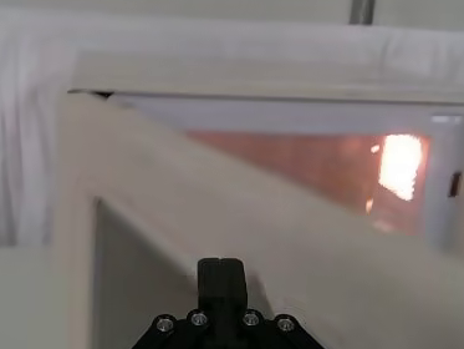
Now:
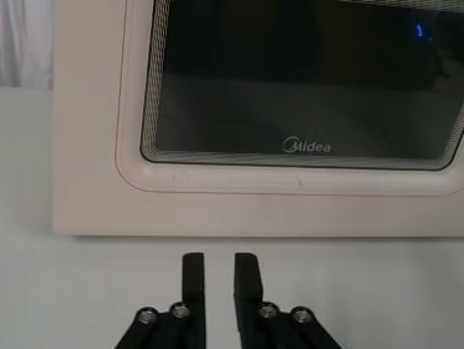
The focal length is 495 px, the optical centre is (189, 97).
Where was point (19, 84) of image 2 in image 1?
[17, 238]
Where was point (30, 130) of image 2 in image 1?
[29, 290]
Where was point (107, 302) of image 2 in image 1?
out of view
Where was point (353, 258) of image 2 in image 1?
out of view
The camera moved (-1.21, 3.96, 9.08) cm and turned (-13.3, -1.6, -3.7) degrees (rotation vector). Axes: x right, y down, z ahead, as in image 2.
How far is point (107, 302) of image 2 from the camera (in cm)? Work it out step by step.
In image 1: out of view, so can't triangulate
Estimated depth: about 31.2 cm
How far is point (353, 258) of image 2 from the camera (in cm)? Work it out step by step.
In image 1: out of view, so can't triangulate
Estimated depth: about 36.9 cm
